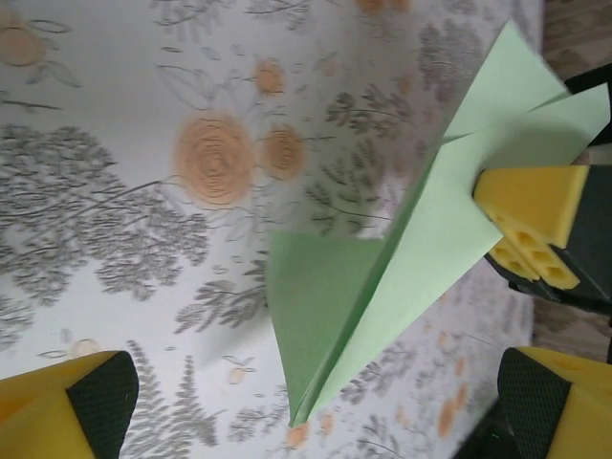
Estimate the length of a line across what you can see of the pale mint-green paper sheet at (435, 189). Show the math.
Physical size ≈ 17.8 cm
Opposite edges: (277, 340), (554, 77)
Size in pixels = √((554 − 277)² + (340 − 77)²) = 382 px
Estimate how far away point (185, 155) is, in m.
0.158
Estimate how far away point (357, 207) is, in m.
0.249
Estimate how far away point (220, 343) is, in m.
0.176
